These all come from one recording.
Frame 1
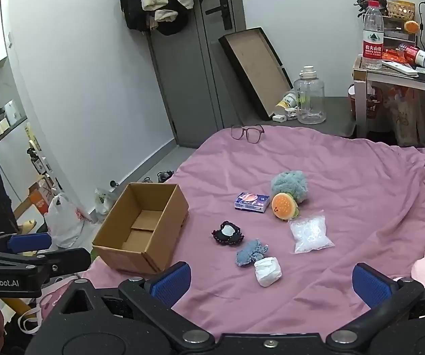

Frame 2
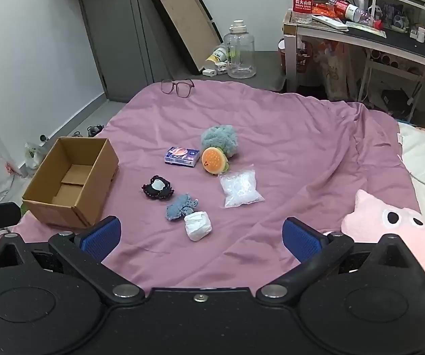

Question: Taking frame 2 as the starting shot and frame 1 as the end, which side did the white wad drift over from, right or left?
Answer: left

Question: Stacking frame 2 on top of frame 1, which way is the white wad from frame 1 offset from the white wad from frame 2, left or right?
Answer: right

